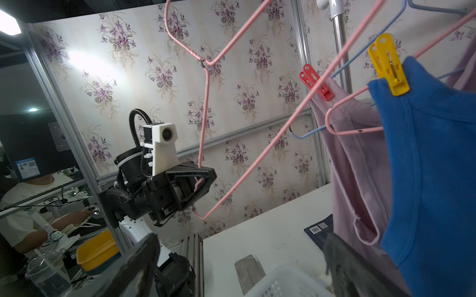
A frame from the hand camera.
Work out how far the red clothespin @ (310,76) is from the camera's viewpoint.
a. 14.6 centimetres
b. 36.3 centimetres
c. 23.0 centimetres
c
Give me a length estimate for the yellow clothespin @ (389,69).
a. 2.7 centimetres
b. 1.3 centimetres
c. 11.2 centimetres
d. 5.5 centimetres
d
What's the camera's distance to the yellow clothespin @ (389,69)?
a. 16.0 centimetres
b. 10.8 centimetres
a
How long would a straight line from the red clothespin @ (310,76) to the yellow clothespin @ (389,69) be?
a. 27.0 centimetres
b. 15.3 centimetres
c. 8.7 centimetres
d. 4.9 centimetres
c
